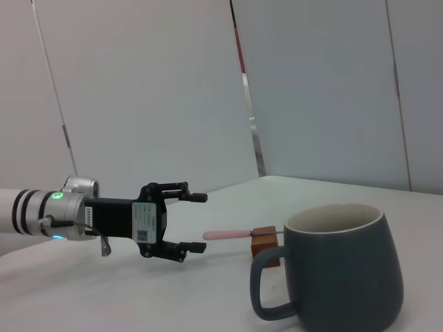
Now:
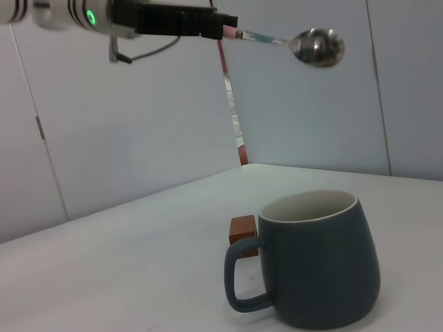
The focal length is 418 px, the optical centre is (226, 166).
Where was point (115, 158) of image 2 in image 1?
[137, 167]
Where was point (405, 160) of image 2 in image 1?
[426, 175]
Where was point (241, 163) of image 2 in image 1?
[260, 175]
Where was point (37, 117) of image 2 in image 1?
[63, 125]
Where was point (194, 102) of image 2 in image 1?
[215, 114]
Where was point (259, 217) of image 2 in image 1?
[286, 228]
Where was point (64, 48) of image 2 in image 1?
[92, 60]
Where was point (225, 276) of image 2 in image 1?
[252, 284]
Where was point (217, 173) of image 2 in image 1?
[235, 184]
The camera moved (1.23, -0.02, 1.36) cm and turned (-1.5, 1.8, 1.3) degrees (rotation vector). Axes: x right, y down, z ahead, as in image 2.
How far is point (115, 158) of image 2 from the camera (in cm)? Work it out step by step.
Same point in image 1: (137, 167)
Lens distortion: small
Corrected for the turn = (137, 167) rotated by (1.5, -1.8, -1.3) degrees = (123, 158)
Disparity in x = 123 − 115 = 8 px, too small to triangulate
Depth by eye ≈ 86.9 cm
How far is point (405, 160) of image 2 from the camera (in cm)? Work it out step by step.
Same point in image 1: (426, 175)
Lens distortion: small
Corrected for the turn = (426, 175) rotated by (1.5, -1.8, -1.3) degrees = (410, 160)
Disparity in x = 410 − 405 = 5 px, too small to triangulate
Depth by eye ≈ 65.3 cm
